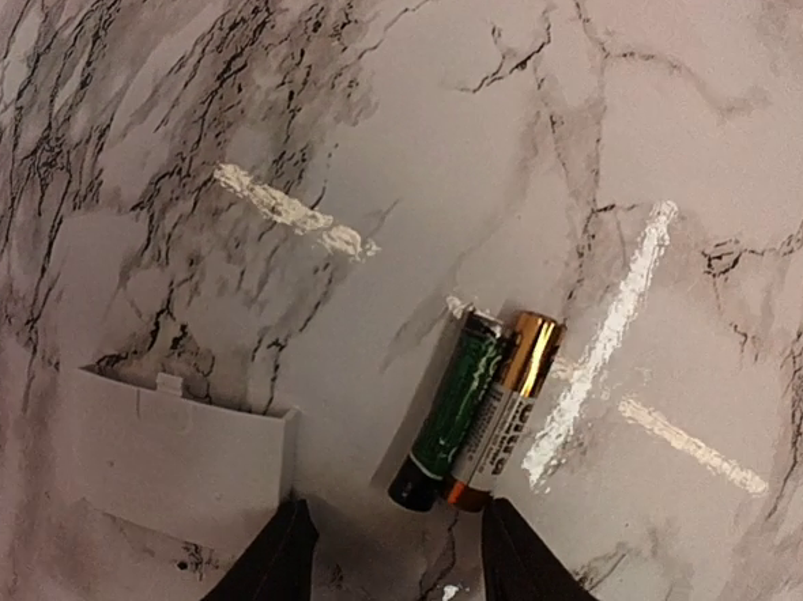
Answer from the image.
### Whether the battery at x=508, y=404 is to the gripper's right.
yes

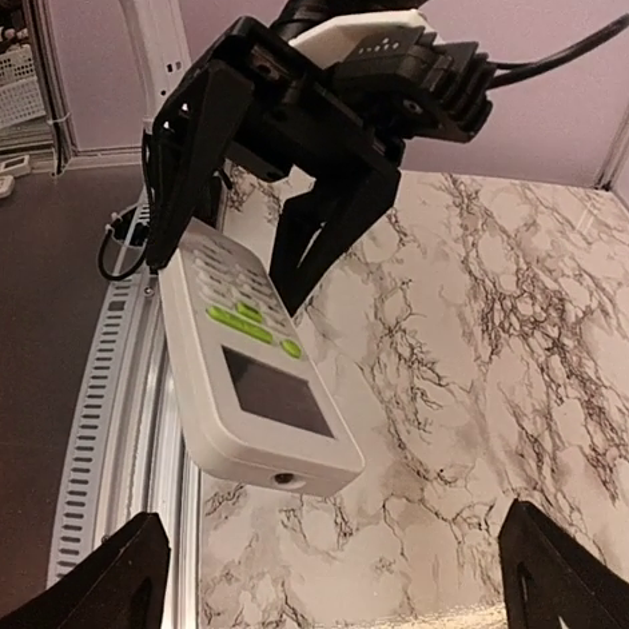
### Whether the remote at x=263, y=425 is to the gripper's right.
no

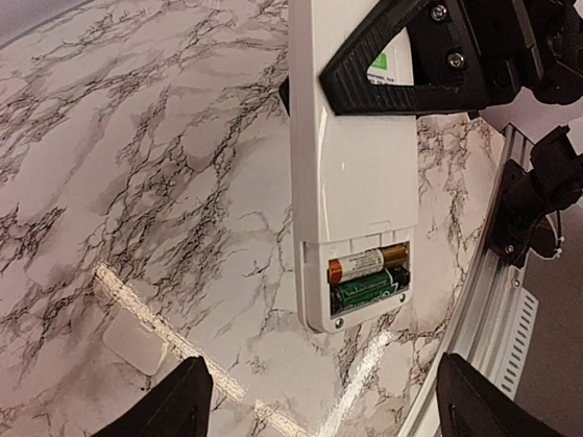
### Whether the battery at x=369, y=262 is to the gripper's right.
yes

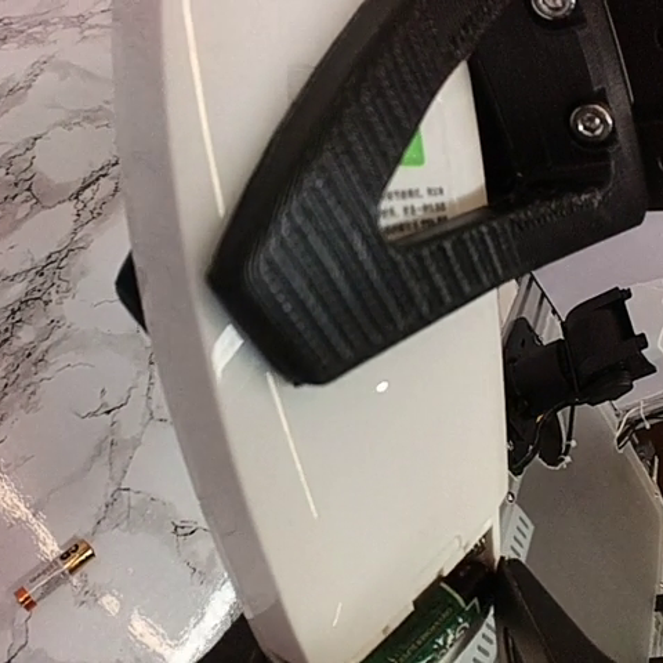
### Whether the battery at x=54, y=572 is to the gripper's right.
no

